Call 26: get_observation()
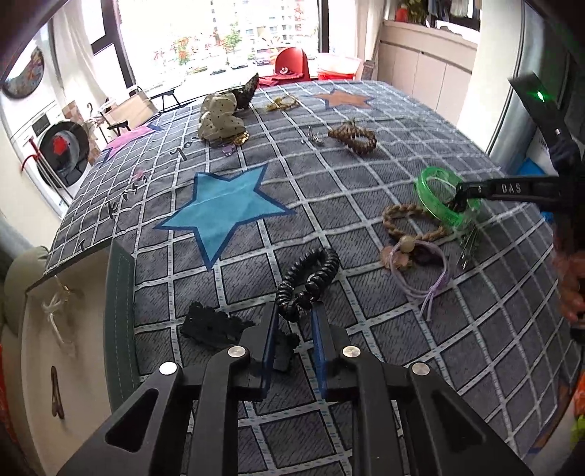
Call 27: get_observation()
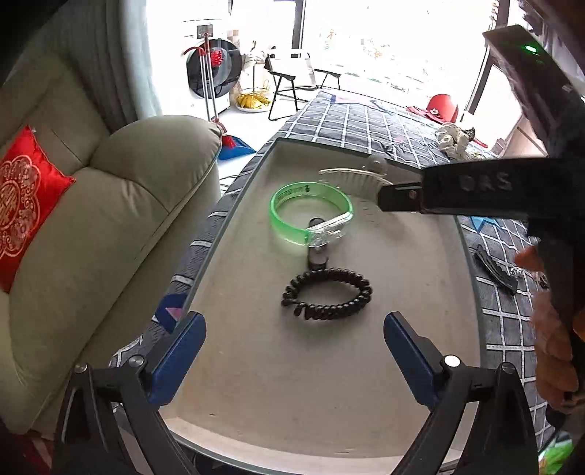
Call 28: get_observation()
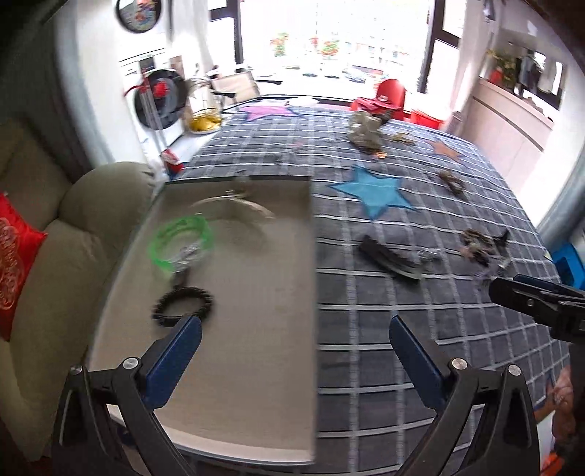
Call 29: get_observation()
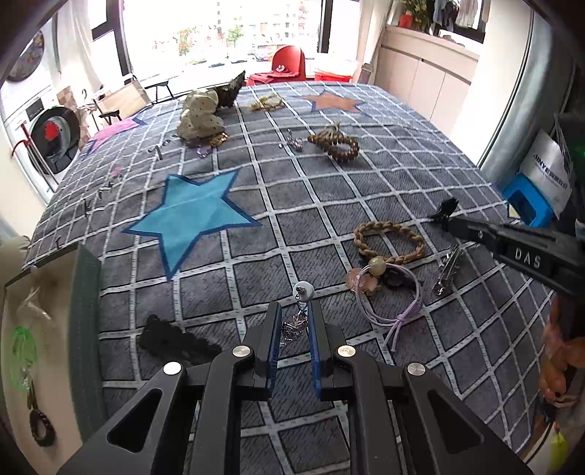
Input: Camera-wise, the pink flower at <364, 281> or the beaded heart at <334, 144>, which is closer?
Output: The pink flower.
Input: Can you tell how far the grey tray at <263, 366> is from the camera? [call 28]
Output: 169 millimeters.
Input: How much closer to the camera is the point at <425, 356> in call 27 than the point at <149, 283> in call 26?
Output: 94 millimeters.
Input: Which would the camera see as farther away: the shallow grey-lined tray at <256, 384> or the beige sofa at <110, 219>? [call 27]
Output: The beige sofa.
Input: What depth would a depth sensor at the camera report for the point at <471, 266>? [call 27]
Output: 155 millimeters.
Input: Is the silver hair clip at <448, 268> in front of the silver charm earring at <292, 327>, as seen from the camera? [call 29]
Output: No.
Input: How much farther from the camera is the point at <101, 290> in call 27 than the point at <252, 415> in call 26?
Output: 195 millimeters.
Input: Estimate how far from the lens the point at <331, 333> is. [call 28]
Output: 191 millimeters.
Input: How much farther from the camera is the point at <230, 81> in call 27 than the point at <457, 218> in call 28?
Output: 1041 millimeters.
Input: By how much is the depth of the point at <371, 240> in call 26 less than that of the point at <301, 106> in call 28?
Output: 391 millimeters.
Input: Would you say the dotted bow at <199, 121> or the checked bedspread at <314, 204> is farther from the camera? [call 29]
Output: The dotted bow.
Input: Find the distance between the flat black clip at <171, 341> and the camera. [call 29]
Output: 124 millimeters.
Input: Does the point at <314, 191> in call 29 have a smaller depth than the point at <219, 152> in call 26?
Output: Yes.
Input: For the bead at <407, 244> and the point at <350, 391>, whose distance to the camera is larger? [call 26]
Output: The bead at <407, 244>.
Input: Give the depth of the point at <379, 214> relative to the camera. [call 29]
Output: 196 millimeters.
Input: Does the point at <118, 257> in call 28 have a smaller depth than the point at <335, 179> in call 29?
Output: No.
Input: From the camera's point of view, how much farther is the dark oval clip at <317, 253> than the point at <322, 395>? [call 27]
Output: 56 millimeters.
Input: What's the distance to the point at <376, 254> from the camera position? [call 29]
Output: 165 millimeters.
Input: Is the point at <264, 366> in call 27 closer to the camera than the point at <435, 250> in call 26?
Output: Yes.
